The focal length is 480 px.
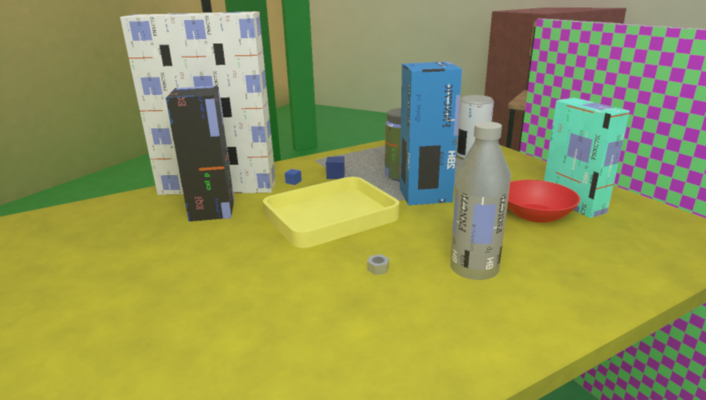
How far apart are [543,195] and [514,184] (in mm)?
48

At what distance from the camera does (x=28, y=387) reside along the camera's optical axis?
1.486ft

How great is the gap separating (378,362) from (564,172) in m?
0.48

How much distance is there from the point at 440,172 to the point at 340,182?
17.7cm

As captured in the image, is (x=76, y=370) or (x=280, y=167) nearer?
(x=76, y=370)

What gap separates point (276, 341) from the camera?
0.50 m

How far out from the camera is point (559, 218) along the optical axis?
71.3 centimetres

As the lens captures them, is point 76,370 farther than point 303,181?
No

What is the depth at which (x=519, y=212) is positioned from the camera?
28.24 inches

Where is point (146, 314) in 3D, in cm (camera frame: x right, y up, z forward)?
(-23.6, -13.1, 55.0)

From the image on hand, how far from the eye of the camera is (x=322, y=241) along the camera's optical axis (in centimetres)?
68.7

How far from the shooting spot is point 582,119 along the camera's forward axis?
71.8cm

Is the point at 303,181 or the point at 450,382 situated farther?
the point at 303,181

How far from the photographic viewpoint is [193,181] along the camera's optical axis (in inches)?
28.95

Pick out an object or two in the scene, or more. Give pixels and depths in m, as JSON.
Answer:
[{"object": "box", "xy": [203, 62], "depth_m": 0.766}, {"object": "bottle", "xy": [480, 206], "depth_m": 0.556}, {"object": "nut", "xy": [378, 264], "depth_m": 0.610}, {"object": "bowl", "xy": [541, 199], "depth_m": 0.782}]

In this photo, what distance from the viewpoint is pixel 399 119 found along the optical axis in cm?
84.1

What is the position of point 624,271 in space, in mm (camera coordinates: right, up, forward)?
(344, -90, 607)

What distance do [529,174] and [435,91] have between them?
1.002 ft
